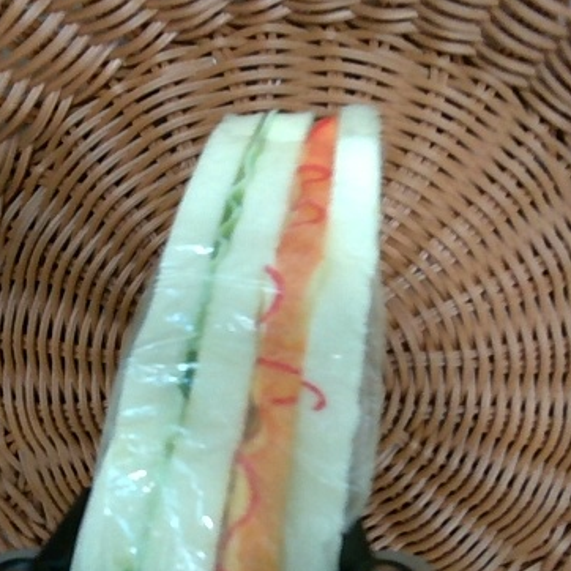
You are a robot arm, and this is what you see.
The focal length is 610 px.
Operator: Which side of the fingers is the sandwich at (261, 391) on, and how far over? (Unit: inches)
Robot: 0.4 in right
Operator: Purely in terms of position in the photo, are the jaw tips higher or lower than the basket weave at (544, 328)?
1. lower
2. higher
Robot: 1
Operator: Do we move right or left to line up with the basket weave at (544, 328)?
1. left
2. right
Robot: 2
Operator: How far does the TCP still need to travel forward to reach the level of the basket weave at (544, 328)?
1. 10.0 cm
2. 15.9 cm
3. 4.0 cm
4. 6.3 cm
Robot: 3
